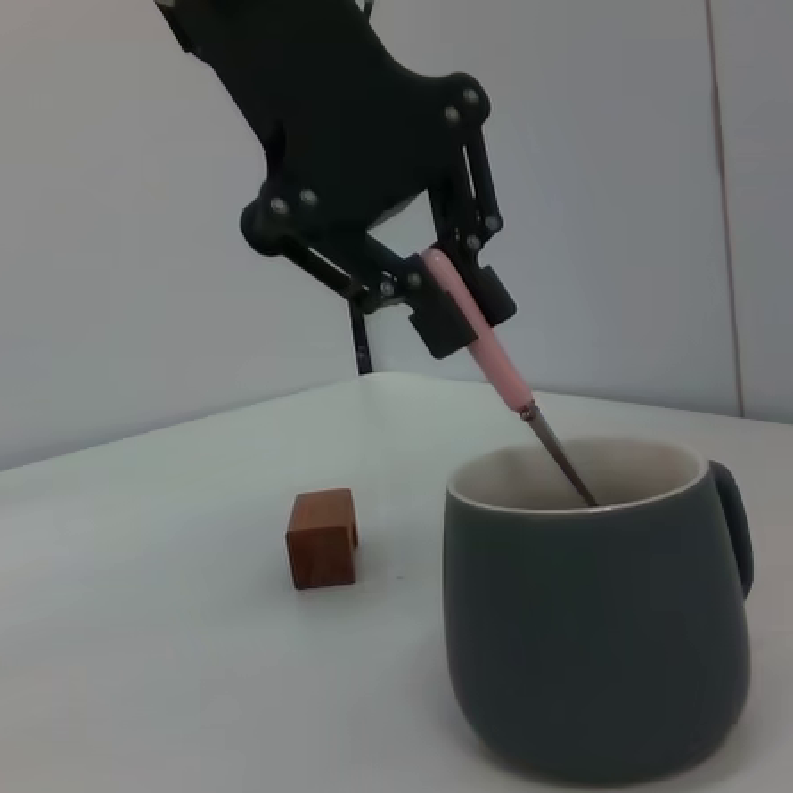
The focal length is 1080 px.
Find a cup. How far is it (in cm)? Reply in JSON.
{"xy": [597, 651], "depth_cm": 30.9}
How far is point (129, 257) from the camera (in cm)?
90.0
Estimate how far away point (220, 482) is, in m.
0.726
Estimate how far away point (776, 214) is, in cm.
63.2
